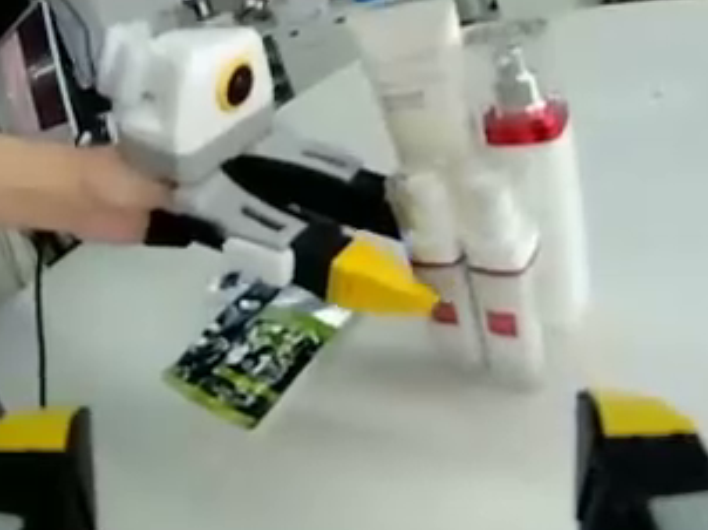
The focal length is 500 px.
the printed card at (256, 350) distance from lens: 339 millimeters
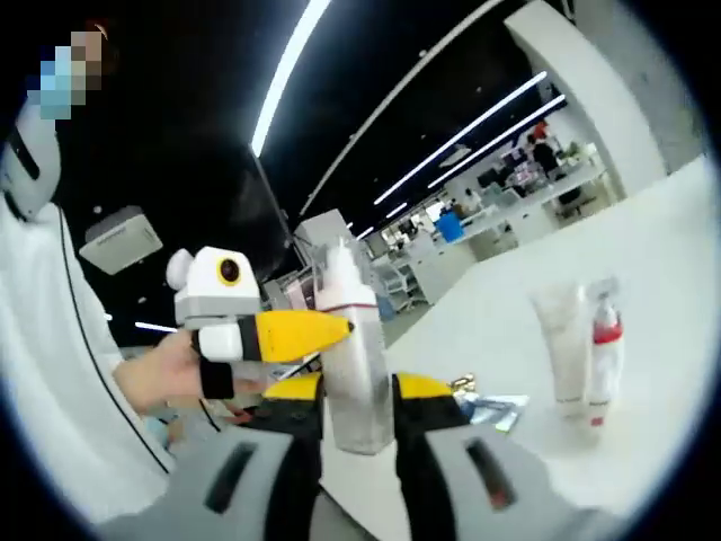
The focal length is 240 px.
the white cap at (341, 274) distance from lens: 126 millimeters
